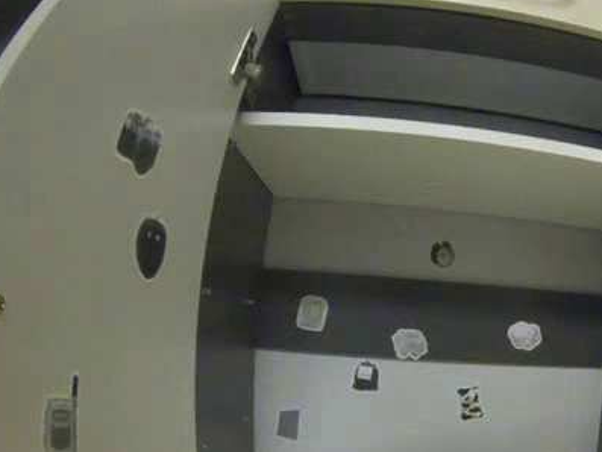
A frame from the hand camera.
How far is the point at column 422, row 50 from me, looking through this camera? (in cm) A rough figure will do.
around 53 cm
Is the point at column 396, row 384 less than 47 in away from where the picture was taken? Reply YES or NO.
YES
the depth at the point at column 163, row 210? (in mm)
around 306 mm
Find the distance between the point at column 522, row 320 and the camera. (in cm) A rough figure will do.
around 58 cm
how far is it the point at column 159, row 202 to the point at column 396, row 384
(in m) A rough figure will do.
around 0.43 m
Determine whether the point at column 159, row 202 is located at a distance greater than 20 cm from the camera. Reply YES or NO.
YES
